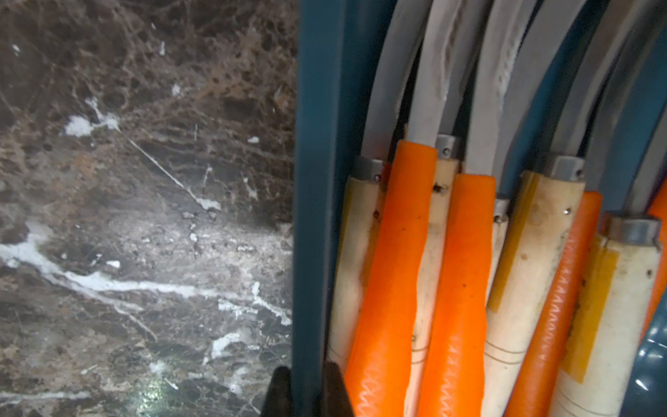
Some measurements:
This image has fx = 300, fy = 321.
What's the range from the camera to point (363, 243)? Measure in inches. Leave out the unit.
4.5
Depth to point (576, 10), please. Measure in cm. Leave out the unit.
11.0
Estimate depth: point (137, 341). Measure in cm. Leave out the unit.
14.5
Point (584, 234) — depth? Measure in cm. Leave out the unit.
13.2
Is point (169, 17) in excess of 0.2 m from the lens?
no
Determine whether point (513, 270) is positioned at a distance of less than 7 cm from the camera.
no
